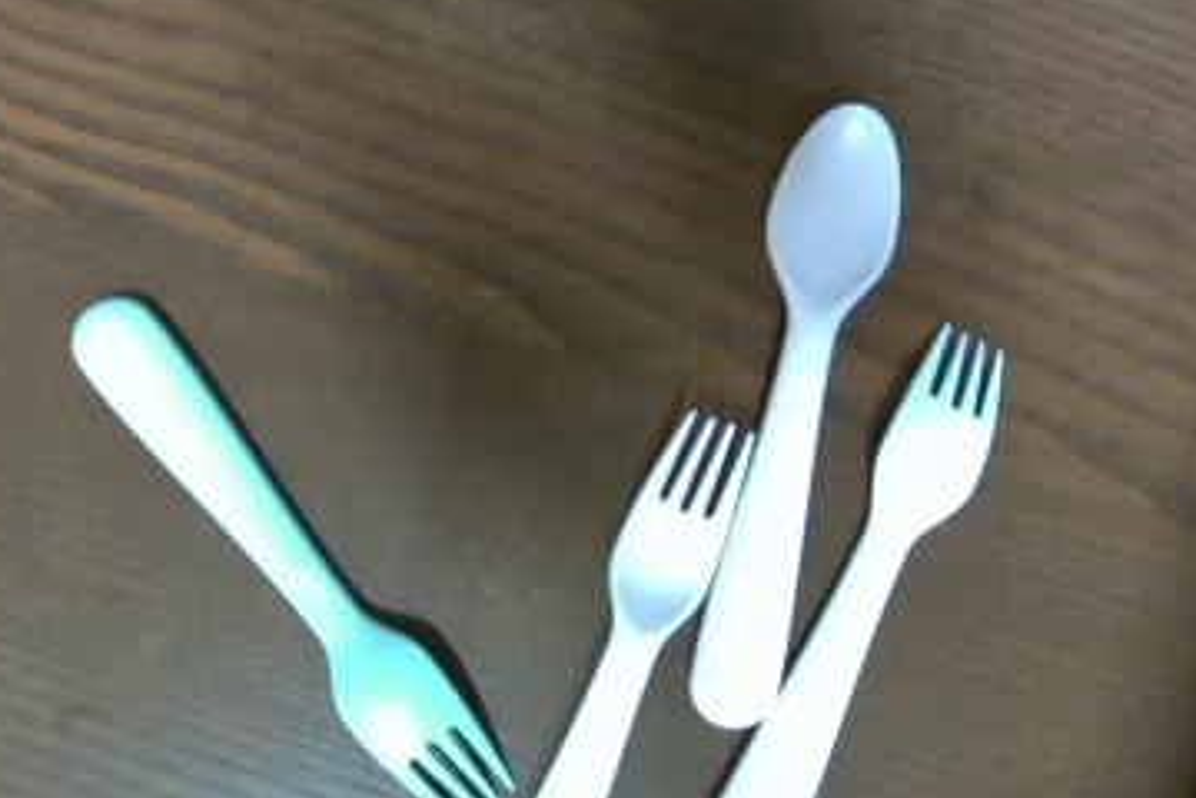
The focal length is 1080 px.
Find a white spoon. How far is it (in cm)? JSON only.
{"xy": [838, 191], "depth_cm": 27.1}
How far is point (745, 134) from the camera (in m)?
0.285
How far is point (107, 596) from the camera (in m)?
0.267
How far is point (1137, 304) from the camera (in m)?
0.285
